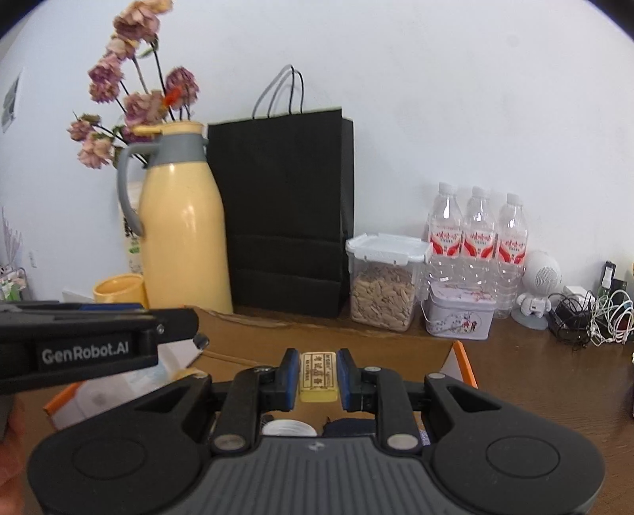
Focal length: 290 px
What is the Euclidean distance between the spot at pixel (x=348, y=504) and the spot at pixel (x=518, y=472)?
a) 0.034 m b) 0.020 m
Answer:
a) 0.034 m
What is the Euclidean distance between the spot at pixel (x=192, y=134) and the spot at pixel (x=149, y=361)?
a) 1.049 m b) 1.780 m c) 0.618 m d) 0.365 m
Answer:
d) 0.365 m
What is the Euclidean distance between the spot at pixel (x=430, y=281) and the spot at pixel (x=541, y=236)?
a) 0.057 m b) 0.537 m c) 0.121 m d) 0.255 m
Answer:
d) 0.255 m
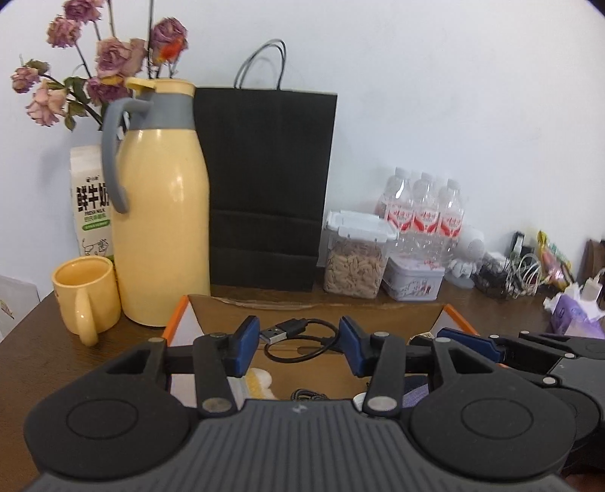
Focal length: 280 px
What is the Euclidean distance between the spot at pixel (x=352, y=262) and the spot at pixel (x=239, y=70)?
a) 0.414 m b) 0.966 m c) 1.476 m d) 0.632 m
Answer:
a) 0.414 m
What is the Euclidean distance between the spot at pixel (x=69, y=239) and the spot at pixel (x=396, y=259)?
a) 0.758 m b) 0.420 m
Answer:
a) 0.758 m
What is the Euclidean distance between the spot at pixel (x=354, y=87) and the spot at pixel (x=521, y=158)?
a) 0.326 m b) 0.150 m c) 0.221 m d) 0.480 m
Answer:
d) 0.480 m
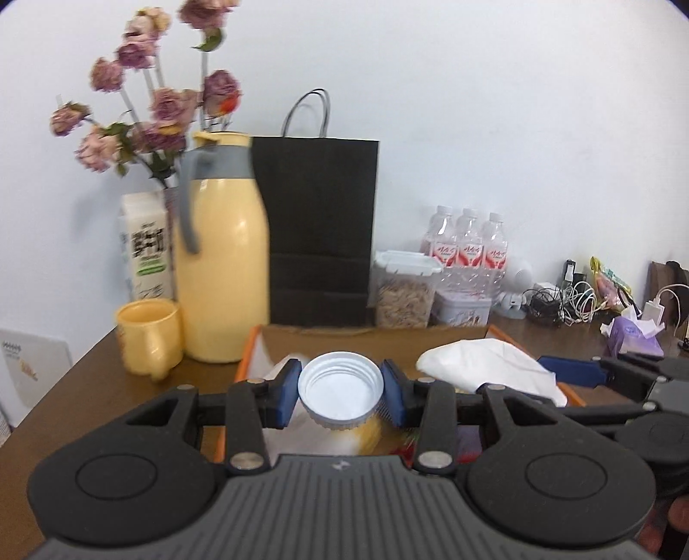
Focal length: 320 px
What is the Euclidean distance between the spot at pixel (x=336, y=386) and the spot at pixel (x=135, y=431)?
a) 0.093 m b) 0.058 m
Answer:
a) 0.093 m
What is the Euclidean distance between the spot at pixel (x=263, y=154) and the spot at pixel (x=347, y=282)?
a) 1.918 m b) 0.990 m c) 0.511 m d) 0.264 m
Answer:
d) 0.264 m
What is the Euclidean distance between the spot at pixel (x=224, y=153) and the spot at pixel (x=243, y=452)?
a) 0.198 m b) 0.393 m
Answer:
b) 0.393 m
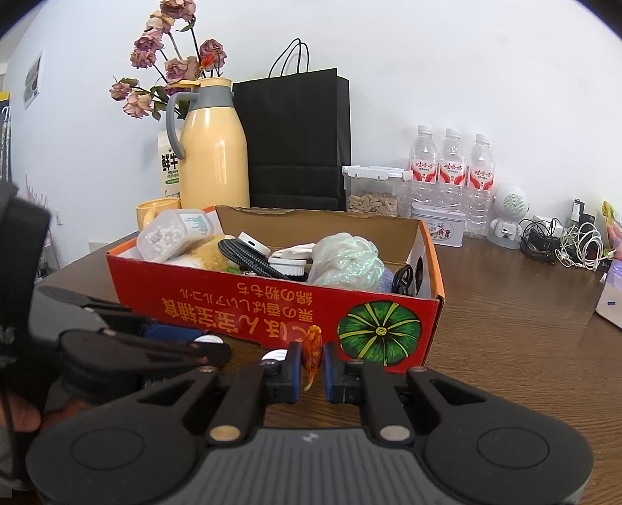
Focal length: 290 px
What is the Euclidean distance between the spot at pixel (x=413, y=74) and the spot at pixel (x=346, y=37)?
a) 0.178 m b) 0.085 m c) 0.781 m d) 0.373 m
Answer:
a) 0.178 m
What is the Euclidean distance between the spot at pixel (x=84, y=213) and the spot at pixel (x=518, y=289)?
a) 1.574 m b) 2.224 m
Answer:
a) 1.574 m
What is the Euclidean distance between the spot at pixel (x=196, y=263) and the spot at pixel (x=212, y=472)?
a) 0.269 m b) 0.428 m
Answer:
a) 0.269 m
